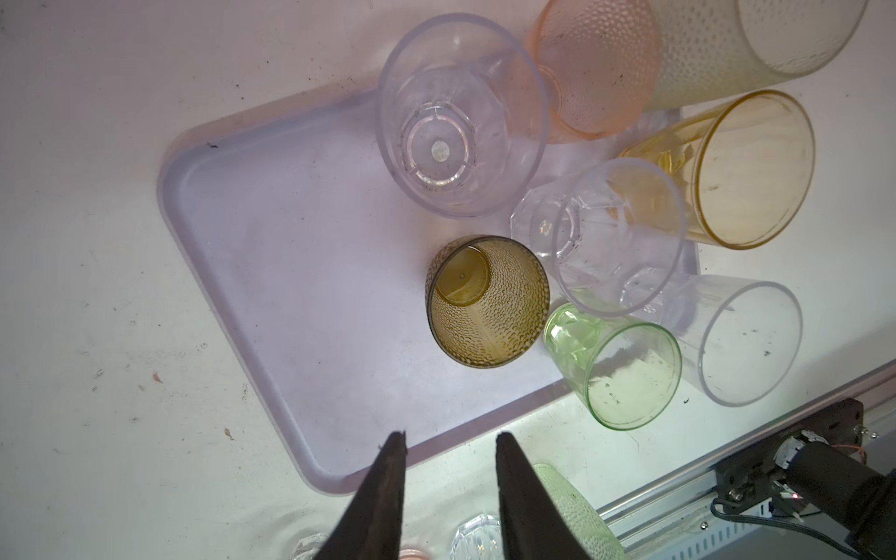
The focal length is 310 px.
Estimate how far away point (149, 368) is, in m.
0.226
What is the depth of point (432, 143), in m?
0.230
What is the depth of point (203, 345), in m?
0.230
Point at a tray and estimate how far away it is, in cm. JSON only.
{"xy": [309, 246], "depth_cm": 22.8}
